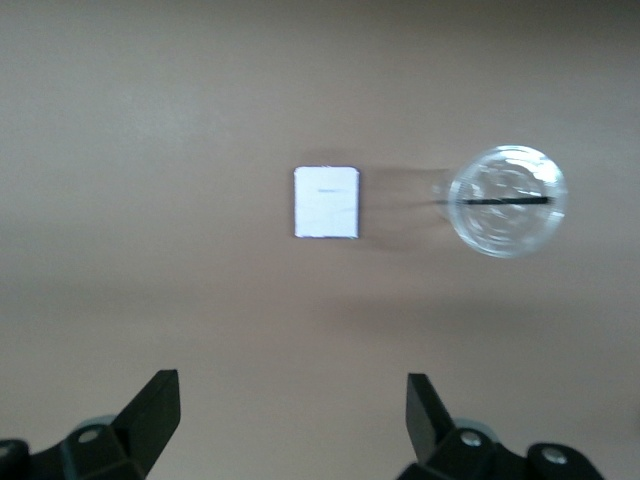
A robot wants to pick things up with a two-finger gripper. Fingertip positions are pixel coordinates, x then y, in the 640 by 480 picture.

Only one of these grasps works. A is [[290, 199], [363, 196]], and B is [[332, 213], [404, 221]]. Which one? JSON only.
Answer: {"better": "A", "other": "finger_hits_object"}

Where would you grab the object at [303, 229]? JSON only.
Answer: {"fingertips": [[289, 202], [363, 202]]}

